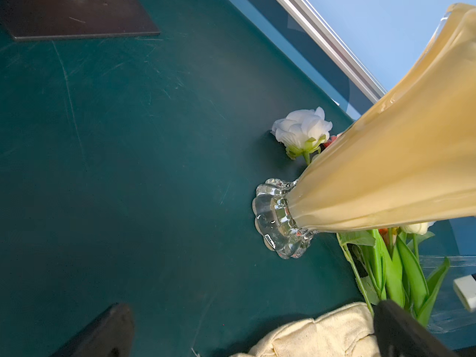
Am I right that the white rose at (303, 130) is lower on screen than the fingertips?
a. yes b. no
b
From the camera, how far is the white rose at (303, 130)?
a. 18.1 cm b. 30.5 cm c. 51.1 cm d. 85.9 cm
b
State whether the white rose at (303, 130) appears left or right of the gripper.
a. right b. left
a
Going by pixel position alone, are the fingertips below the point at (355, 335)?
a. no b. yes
a
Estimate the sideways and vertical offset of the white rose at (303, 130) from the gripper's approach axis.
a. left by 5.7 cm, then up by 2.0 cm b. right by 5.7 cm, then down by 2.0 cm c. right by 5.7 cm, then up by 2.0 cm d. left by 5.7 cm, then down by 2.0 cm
b
